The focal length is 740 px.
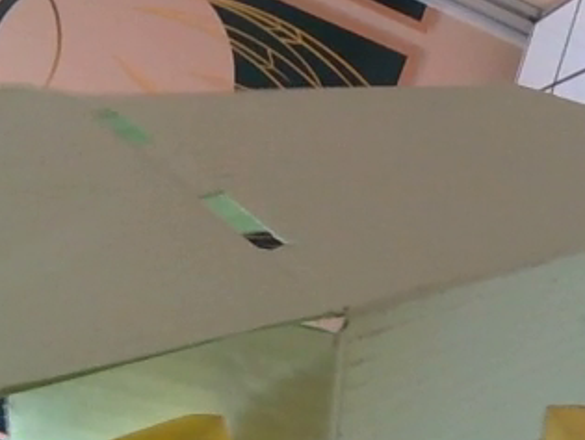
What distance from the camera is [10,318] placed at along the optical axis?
82 mm

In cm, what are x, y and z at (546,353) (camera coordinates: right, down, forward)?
(4.2, 2.2, 12.0)

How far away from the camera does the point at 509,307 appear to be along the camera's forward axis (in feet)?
0.360

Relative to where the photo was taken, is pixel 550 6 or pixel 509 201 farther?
pixel 550 6

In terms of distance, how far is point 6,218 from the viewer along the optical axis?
0.106m

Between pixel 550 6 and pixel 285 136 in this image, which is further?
pixel 550 6

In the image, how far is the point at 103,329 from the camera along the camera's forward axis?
81 millimetres

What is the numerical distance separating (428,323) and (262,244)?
0.087 ft

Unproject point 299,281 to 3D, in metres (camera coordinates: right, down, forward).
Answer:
(0.001, 0.008, 0.096)

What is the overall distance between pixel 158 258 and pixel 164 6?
75.0cm

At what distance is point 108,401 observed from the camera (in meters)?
0.106

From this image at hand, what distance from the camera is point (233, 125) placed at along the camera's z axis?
0.530 feet

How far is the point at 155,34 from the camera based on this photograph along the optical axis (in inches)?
31.38

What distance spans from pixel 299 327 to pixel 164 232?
26mm

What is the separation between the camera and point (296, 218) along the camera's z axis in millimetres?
116

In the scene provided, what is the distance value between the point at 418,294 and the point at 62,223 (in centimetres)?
5.0

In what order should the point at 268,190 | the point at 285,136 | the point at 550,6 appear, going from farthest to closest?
the point at 550,6
the point at 285,136
the point at 268,190

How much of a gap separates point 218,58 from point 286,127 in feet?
2.182

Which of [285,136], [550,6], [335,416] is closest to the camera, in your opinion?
[335,416]

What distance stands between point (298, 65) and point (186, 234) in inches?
28.81

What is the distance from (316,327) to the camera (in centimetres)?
9.1

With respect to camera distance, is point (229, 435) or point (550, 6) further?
point (550, 6)

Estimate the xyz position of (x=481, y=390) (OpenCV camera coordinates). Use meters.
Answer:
(0.029, 0.026, 0.113)
